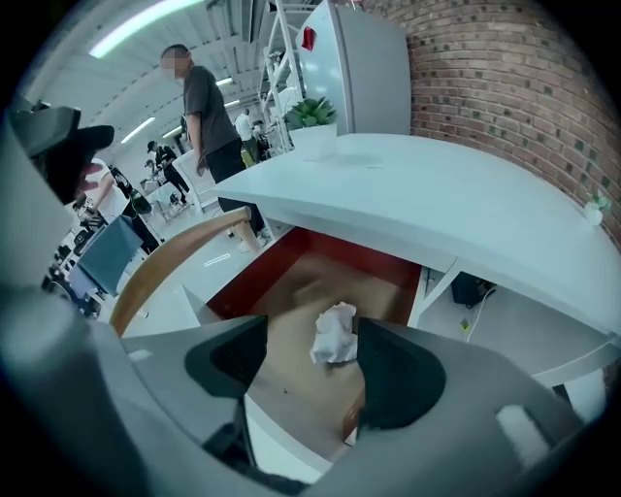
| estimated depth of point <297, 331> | 25.4 centimeters |
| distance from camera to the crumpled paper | 21.6 centimeters |
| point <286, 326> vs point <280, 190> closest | point <280, 190> |
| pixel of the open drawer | <290, 268> |
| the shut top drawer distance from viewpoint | not in this picture |
